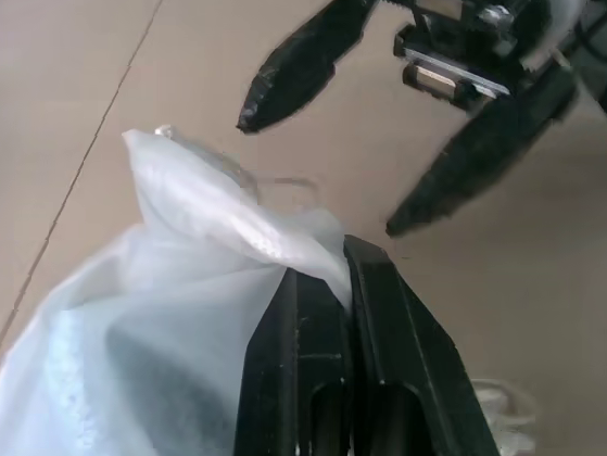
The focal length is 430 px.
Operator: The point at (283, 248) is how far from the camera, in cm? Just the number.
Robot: 7.4
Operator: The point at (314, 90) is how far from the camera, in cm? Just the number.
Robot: 17.7
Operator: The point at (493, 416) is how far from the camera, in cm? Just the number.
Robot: 17.9
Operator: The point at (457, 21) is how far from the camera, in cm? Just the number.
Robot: 14.1
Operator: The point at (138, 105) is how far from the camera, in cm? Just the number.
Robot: 31.1
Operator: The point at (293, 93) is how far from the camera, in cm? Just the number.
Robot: 17.2
